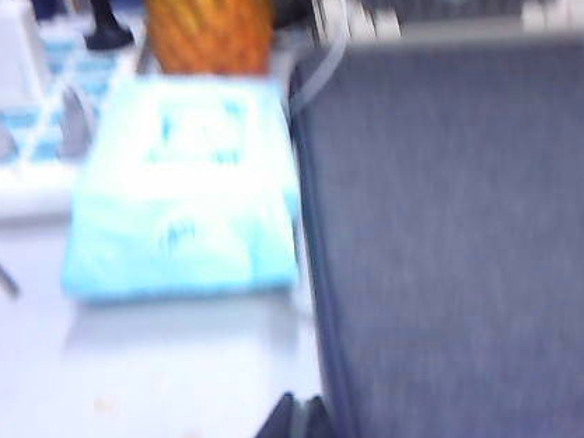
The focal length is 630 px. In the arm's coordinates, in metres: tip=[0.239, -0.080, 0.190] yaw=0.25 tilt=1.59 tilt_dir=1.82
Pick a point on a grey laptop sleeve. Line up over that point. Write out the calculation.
Grey laptop sleeve: at (534, 248)
Going straight down, the gripper lands: below the picture
Error right in the picture ≈ 0.098 m
Error up in the picture ≈ 0.215 m
Picture right, in the arm's axes = (cos(yaw), sin(yaw)) = (cos(0.25), sin(0.25)) = (0.969, 0.247)
Picture up, in the arm's axes = (-sin(yaw), cos(yaw)) = (-0.247, 0.969)
Move = error right · picture right + error up · picture up = 0.098 · (0.969, 0.247) + 0.215 · (-0.247, 0.969) = (0.042, 0.233) m
New position = tip + move = (0.239, -0.080) + (0.042, 0.233) = (0.281, 0.153) m
Length of the move = √(0.042² + 0.233²) = 0.237 m
Already lined up (within 0.02 m)? 0.237 ≥ 0.02, so no
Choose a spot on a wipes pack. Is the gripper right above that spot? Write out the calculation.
Wipes pack: at (185, 192)
Going straight down, the gripper lands: below the picture
Error right in the picture ≈ -0.088 m
Error up in the picture ≈ 0.221 m
Picture right, in the arm's axes = (cos(yaw), sin(yaw)) = (cos(0.25), sin(0.25)) = (0.969, 0.247)
Picture up, in the arm's axes = (-sin(yaw), cos(yaw)) = (-0.247, 0.969)
Move = error right · picture right + error up · picture up = -0.088 · (0.969, 0.247) + 0.221 · (-0.247, 0.969) = (-0.140, 0.192) m
New position = tip + move = (0.239, -0.080) + (-0.140, 0.192) = (0.099, 0.112) m
Length of the move = √((-0.140)² + 0.192²) = 0.238 m
Lined up (within 0.02 m)? 0.238 ≥ 0.02, so no
